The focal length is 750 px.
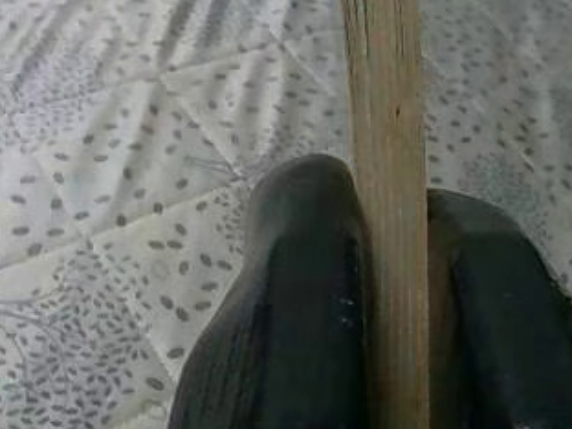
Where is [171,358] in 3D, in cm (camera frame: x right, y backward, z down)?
(-5.6, -38.2, 7.1)

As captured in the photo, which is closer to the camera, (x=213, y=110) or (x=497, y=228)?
(x=497, y=228)

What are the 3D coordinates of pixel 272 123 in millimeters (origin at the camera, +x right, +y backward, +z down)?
(-9, -491, -60)

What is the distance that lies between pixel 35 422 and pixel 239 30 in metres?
0.308

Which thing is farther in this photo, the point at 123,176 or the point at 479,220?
the point at 123,176

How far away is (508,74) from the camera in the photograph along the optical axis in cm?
57.9

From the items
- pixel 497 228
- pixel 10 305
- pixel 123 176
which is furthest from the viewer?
pixel 123 176

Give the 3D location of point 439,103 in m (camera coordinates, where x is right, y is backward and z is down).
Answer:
(0.113, -0.539, -0.082)

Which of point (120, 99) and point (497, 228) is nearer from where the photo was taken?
point (497, 228)

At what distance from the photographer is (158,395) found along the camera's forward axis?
370 mm

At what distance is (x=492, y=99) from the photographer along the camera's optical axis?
55.5 centimetres

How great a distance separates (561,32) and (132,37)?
36.9cm

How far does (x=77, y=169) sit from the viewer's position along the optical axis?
440mm

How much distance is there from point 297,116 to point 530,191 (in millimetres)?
169

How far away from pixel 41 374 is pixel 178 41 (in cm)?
25.6

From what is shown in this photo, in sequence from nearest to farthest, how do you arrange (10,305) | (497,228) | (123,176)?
(497,228) → (10,305) → (123,176)

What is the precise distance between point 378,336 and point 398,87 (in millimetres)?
26

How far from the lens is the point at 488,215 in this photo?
7.6 centimetres

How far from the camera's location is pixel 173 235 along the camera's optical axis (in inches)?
16.70

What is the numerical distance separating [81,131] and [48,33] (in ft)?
0.300

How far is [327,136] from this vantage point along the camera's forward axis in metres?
0.495

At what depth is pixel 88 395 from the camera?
0.364 m

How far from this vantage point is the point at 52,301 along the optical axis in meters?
0.388
